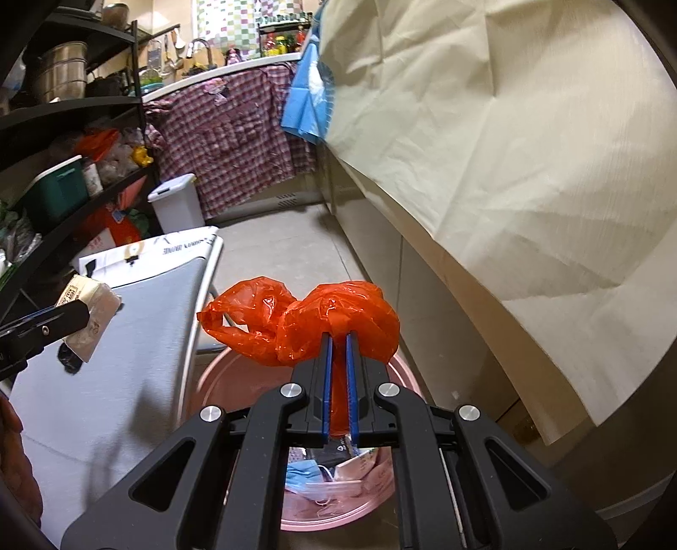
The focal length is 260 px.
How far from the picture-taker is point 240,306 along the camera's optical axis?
0.546 feet

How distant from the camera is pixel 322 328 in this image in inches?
4.67

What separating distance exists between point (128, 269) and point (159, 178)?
90.2cm

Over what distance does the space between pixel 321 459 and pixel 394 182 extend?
43.7cm

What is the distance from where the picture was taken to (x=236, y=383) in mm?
302

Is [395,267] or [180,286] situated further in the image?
[395,267]

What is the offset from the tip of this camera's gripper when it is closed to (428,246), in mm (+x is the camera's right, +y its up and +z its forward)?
(66, 59, 56)

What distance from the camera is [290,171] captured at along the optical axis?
115.2cm

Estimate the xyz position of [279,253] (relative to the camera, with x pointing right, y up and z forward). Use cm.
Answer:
(-23.7, 9.8, 102.1)

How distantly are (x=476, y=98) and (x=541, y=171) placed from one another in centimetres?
7.6

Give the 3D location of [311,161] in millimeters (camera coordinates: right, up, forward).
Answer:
(-128, 547, 1140)

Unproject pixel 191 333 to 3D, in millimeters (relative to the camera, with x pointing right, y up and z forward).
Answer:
(-181, -69, 278)

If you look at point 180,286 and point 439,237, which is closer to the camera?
point 439,237

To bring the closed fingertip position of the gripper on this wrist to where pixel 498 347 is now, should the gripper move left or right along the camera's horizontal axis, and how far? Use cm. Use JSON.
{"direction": "right", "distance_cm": 8.9}

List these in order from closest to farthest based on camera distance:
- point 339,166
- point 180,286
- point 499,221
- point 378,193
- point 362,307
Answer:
point 499,221, point 362,307, point 378,193, point 180,286, point 339,166

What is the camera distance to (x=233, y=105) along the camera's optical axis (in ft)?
3.074

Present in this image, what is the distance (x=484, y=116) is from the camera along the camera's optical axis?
107mm

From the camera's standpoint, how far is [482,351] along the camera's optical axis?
23.3cm

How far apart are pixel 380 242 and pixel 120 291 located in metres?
0.533

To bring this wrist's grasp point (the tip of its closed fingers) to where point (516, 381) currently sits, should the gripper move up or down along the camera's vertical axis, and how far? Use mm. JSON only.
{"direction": "down", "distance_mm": 19}

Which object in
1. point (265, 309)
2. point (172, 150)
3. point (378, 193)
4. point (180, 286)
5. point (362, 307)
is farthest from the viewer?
point (172, 150)

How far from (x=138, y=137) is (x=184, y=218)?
1.716ft

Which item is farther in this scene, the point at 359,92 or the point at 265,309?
the point at 359,92

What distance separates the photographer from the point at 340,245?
1.021 metres

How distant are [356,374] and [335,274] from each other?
2.589 feet

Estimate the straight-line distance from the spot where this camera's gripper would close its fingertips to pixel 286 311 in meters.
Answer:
0.042

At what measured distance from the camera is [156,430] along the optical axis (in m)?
0.163
